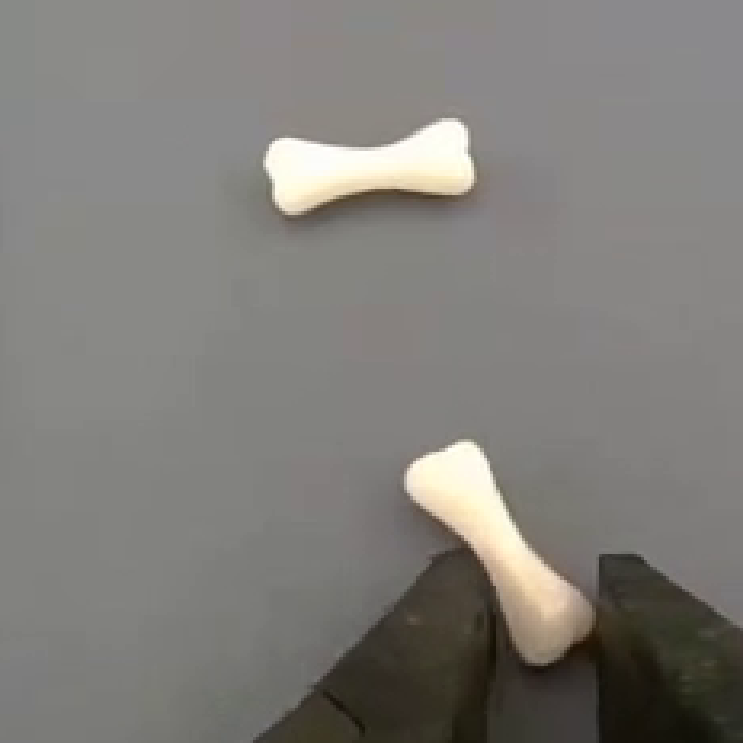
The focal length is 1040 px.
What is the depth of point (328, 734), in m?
0.067
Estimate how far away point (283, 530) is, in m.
0.101
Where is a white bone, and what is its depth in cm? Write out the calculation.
Pixel: (494, 546)
Endpoints: (433, 452), (569, 650)
Apparent size = sqrt((569 - 433)**2 + (650 - 452)**2) = 240 px
True size ~ 2.3 cm
Distance = focal length * true size / apparent size = 1040 * 2.3 / 240 = 10.0 cm
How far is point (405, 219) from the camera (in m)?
0.112
